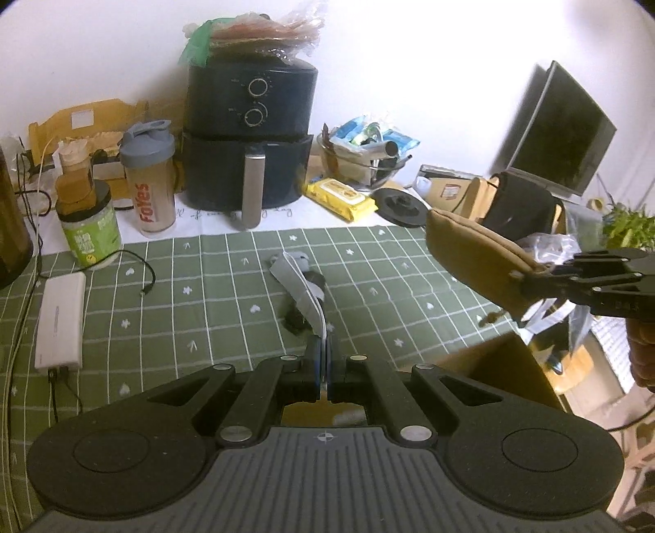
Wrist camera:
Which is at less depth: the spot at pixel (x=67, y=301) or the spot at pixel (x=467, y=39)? The spot at pixel (x=67, y=301)
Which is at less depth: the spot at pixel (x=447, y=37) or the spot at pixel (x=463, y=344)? The spot at pixel (x=463, y=344)
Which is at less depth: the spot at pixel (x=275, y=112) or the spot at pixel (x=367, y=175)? The spot at pixel (x=275, y=112)
